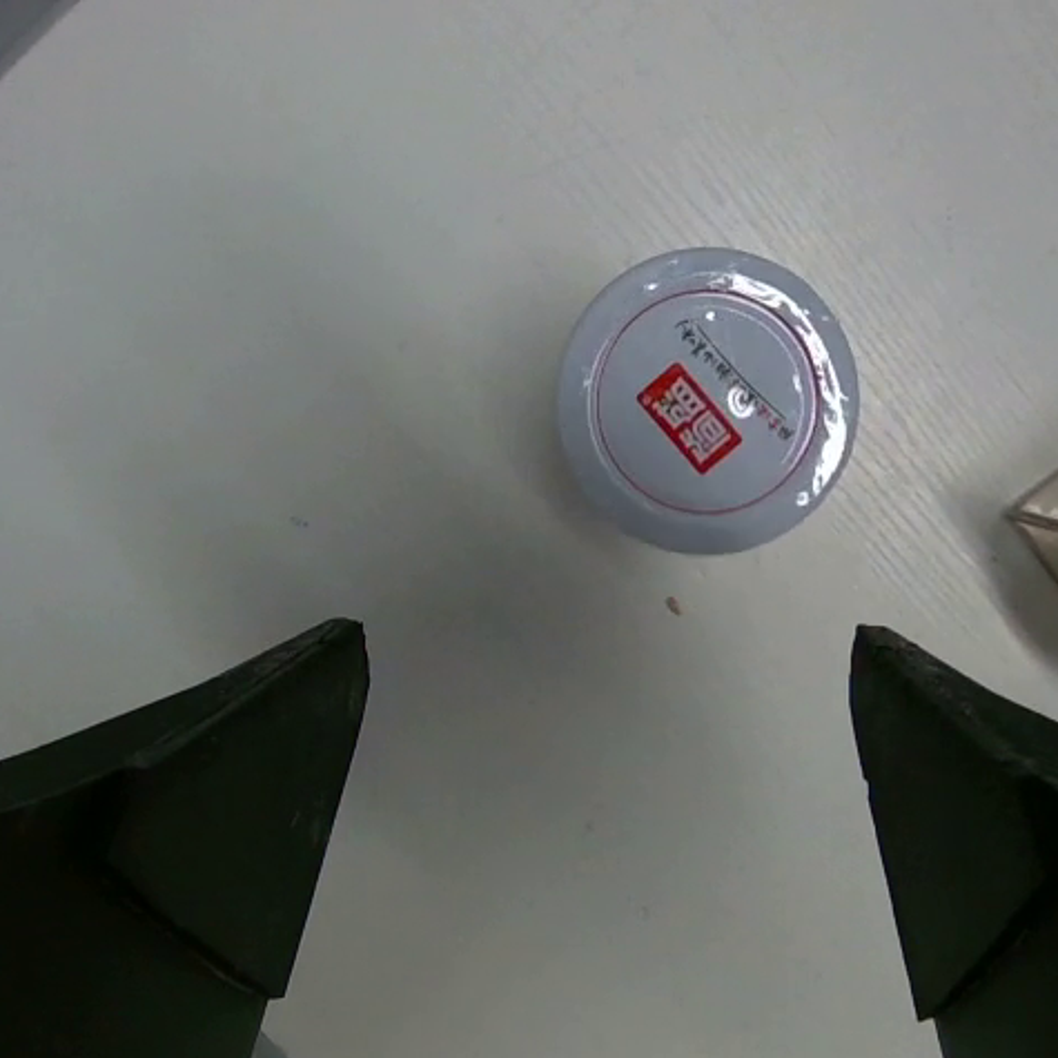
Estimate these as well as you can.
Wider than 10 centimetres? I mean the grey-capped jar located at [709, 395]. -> Nope
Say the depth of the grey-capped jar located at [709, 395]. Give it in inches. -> The depth is 6.7 inches.
